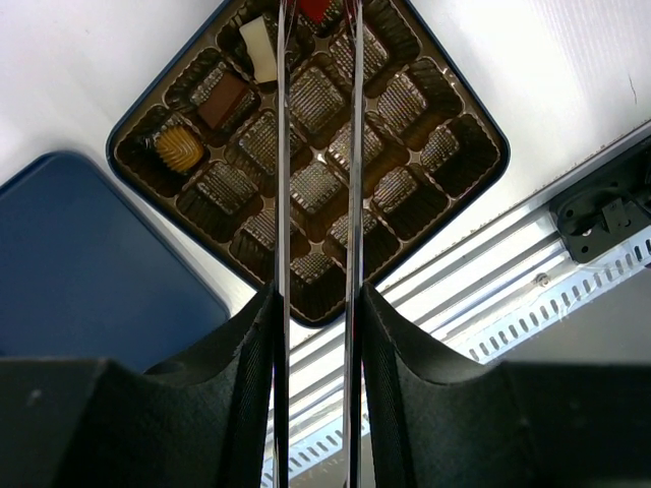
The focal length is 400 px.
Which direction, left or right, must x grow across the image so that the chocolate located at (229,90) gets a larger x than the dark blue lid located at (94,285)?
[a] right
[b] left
a
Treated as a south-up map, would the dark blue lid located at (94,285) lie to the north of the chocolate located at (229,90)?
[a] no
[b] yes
b
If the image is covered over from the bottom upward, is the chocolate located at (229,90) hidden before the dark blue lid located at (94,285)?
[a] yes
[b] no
b
